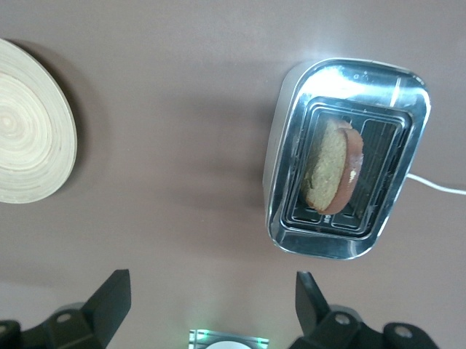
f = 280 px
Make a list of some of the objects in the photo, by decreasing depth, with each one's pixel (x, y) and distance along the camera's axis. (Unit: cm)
1. round wooden plate: [38, 144]; 52.9 cm
2. silver toaster: [389, 105]; 30.3 cm
3. bread slice: [334, 163]; 29.9 cm

